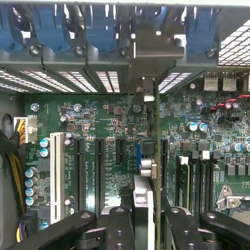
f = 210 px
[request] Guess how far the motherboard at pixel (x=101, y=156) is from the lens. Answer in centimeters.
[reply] 20.4 cm
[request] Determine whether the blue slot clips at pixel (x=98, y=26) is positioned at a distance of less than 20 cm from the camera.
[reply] yes
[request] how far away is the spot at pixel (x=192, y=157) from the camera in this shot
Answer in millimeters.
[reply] 187 mm
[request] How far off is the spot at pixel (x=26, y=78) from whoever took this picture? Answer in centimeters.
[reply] 12.8 cm
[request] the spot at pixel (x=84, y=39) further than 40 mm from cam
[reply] yes
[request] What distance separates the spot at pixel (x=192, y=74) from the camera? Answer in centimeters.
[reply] 11.3 cm
